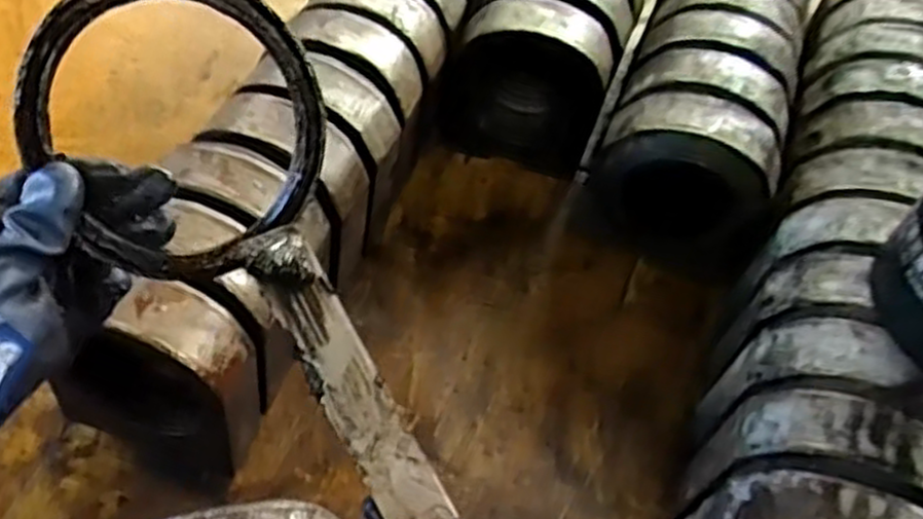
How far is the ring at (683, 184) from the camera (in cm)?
109.4
